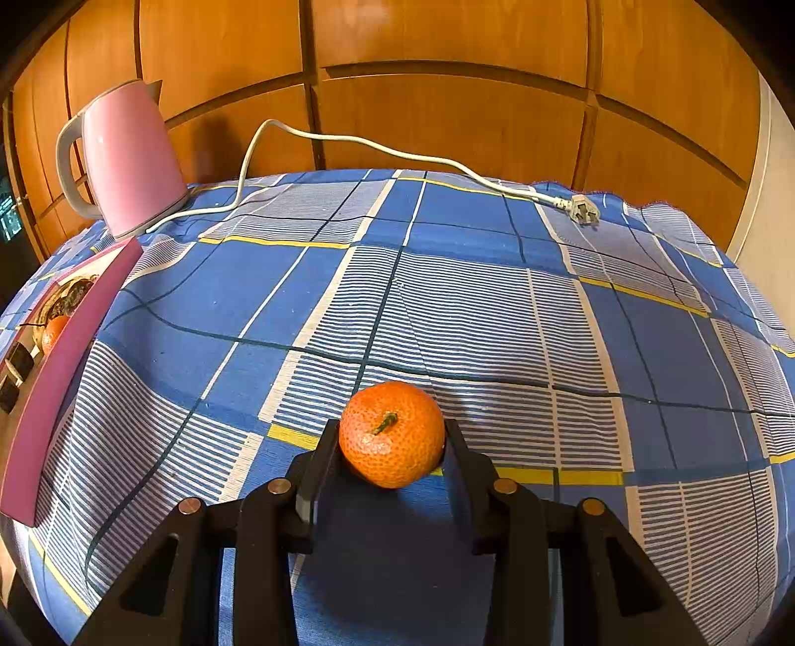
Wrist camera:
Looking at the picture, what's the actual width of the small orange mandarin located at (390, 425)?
35 mm.
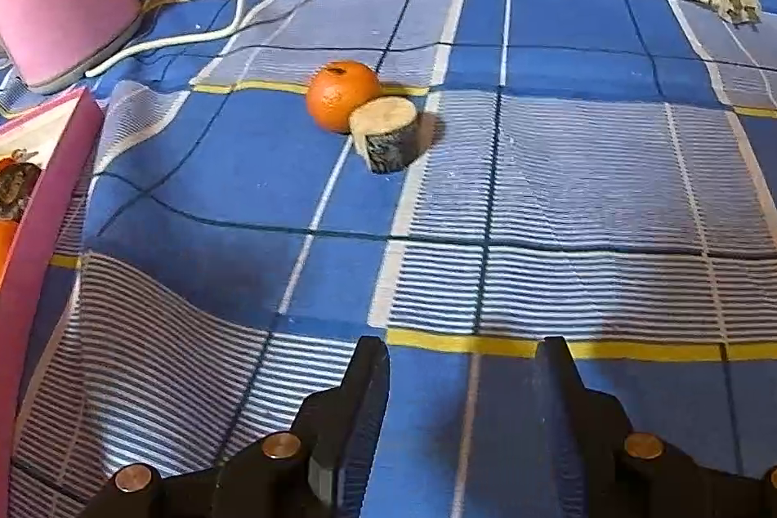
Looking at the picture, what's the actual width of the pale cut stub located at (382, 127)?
30 mm.
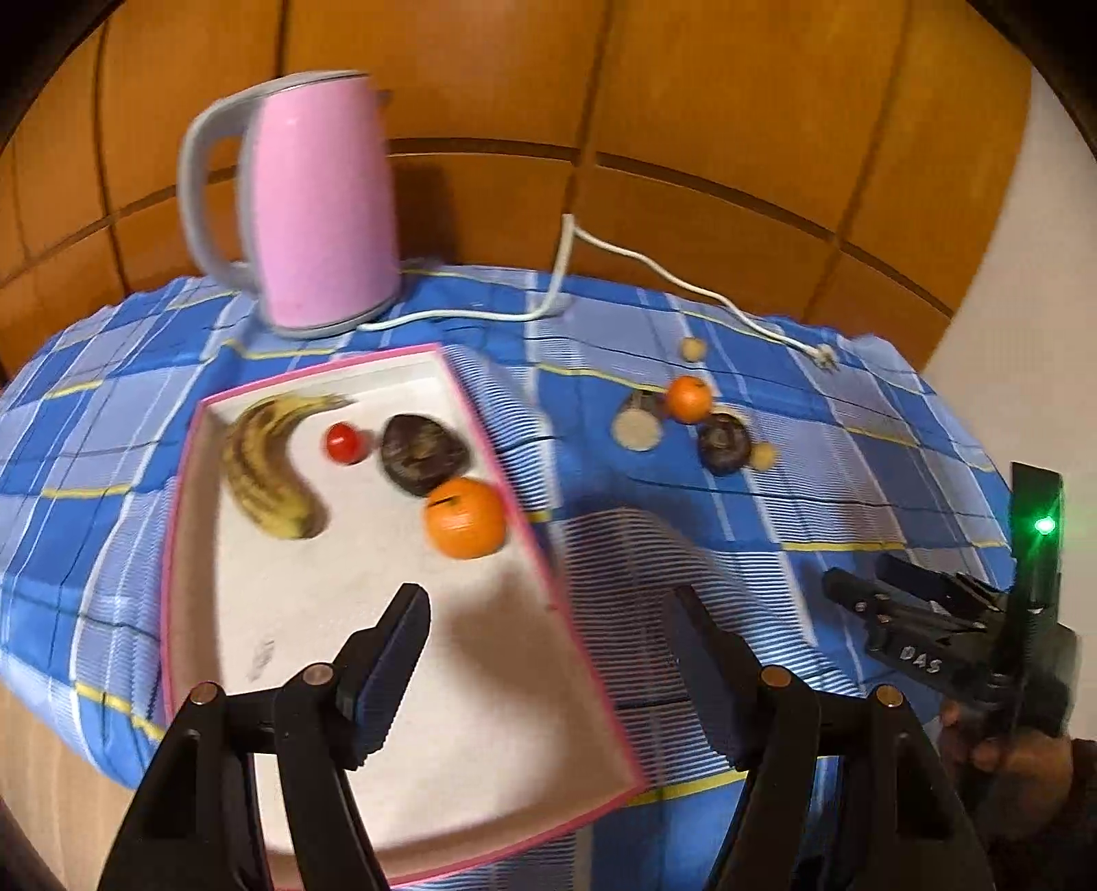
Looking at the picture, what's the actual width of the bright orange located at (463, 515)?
38 mm.
